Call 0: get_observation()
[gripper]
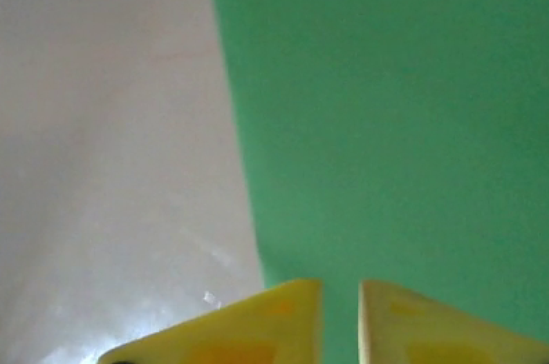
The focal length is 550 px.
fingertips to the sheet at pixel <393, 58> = 6.1 cm.
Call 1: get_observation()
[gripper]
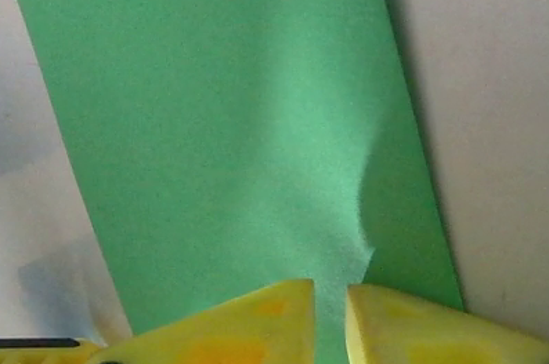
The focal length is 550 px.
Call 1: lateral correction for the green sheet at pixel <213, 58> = Left.
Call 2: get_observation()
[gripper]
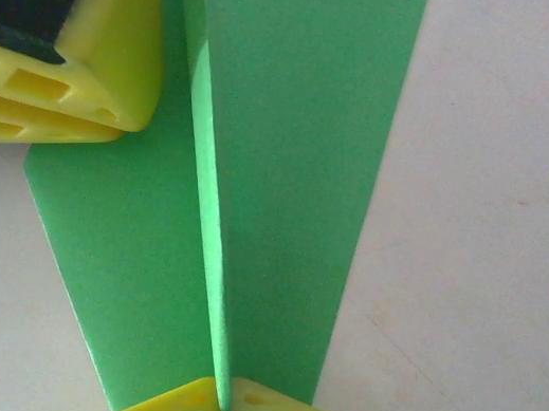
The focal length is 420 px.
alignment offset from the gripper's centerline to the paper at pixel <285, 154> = Right by 1.6 cm; up by 4.4 cm.
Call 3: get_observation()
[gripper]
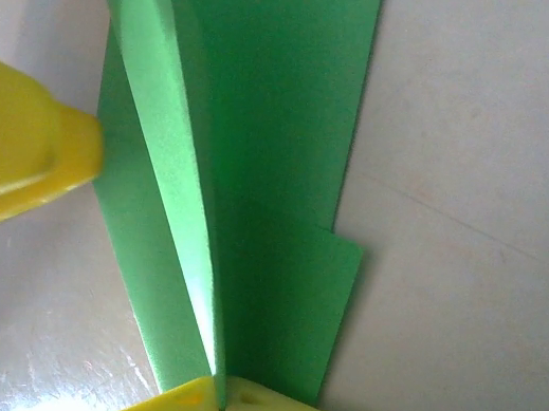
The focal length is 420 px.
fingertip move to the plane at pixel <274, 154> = Right by 1.0 cm; up by 5.1 cm; forward by 1.9 cm.
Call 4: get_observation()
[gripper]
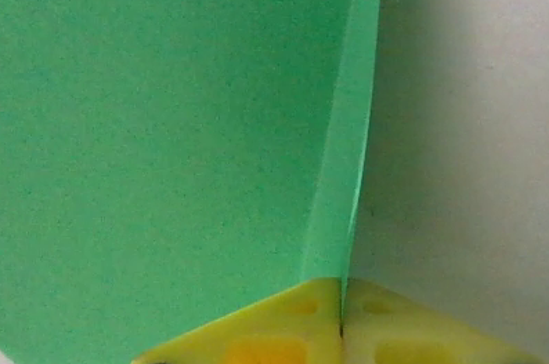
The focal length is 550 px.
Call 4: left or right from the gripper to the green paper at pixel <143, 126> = Left.
